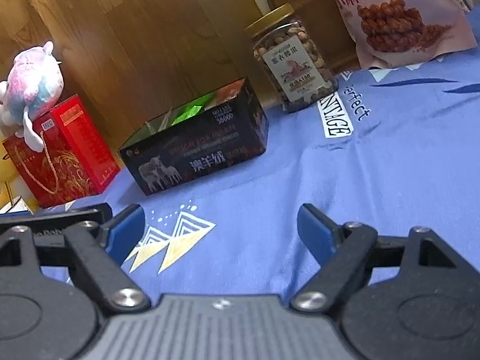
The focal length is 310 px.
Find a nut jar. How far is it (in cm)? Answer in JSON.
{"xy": [288, 55], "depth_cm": 44.9}
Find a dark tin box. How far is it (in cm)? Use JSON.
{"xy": [219, 130], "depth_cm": 40.2}
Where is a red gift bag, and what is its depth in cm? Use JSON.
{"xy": [76, 166], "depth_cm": 57.6}
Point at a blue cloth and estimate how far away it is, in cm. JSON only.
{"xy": [452, 143], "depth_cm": 21.8}
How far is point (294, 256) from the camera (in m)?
0.22
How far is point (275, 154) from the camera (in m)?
0.38
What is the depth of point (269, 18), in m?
0.44
